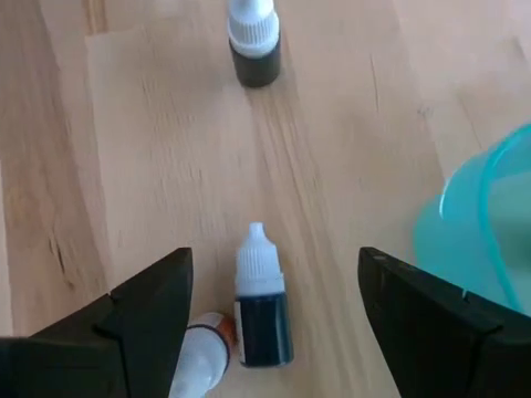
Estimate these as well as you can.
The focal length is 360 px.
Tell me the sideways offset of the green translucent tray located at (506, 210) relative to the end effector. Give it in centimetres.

right 8.5 centimetres

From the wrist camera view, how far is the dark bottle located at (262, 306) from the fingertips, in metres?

0.018 metres

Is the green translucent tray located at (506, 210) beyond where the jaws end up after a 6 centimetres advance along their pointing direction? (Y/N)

N

